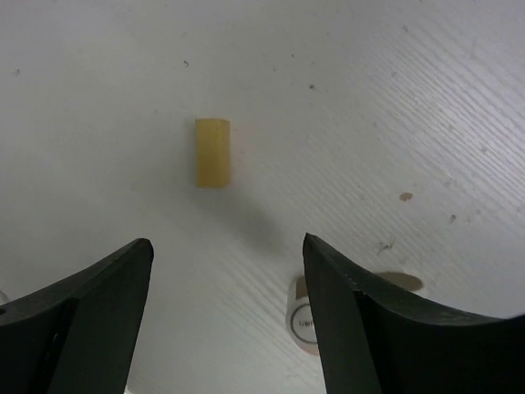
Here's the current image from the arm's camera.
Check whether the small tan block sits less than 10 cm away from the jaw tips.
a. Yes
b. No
a
